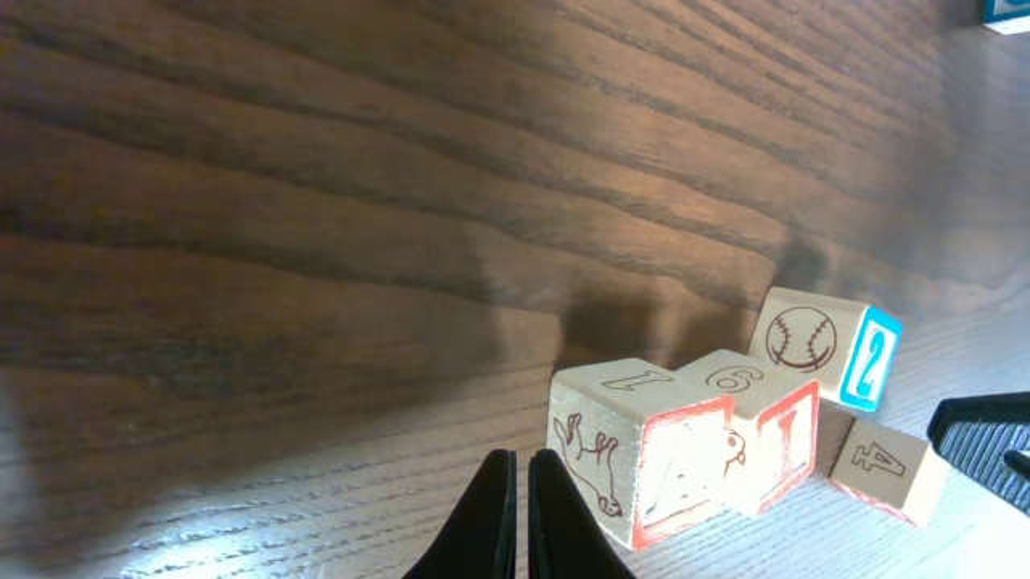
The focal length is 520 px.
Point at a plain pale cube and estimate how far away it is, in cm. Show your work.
Position in the image: (889, 468)
Edges: (875, 507), (908, 434)
Apparent size = sqrt((908 - 875)^2 + (507 - 434)^2) = 80 px
True size: about 3.3 cm
Depth = focal length * true size / apparent size = 520 * 3.3 / 80 = 21.4 cm
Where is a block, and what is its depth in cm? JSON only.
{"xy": [824, 336], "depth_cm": 15.3}
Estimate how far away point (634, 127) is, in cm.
12.6
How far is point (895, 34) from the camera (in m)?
0.19
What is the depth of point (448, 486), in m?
0.12
